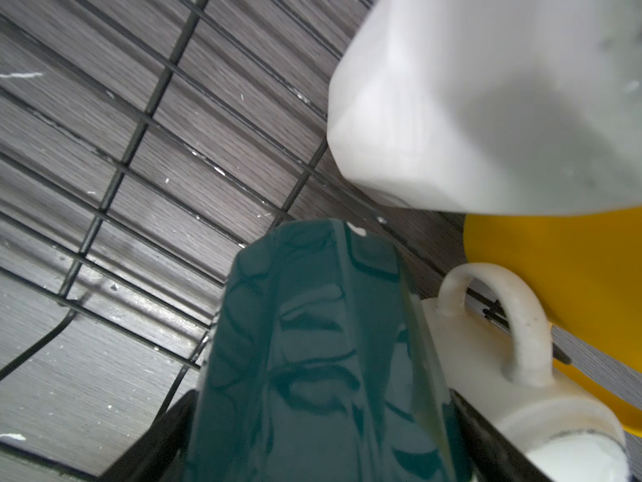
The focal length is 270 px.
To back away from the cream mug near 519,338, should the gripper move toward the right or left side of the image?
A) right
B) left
B

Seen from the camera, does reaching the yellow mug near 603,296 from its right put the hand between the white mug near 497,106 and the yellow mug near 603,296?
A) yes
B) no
B

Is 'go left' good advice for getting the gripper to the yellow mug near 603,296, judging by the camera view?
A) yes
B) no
B

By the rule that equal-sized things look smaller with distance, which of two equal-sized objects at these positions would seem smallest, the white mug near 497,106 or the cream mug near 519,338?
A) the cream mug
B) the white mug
A

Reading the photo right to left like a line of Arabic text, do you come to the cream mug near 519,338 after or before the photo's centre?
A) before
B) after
A

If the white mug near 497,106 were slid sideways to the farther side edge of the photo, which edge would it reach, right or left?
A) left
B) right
A

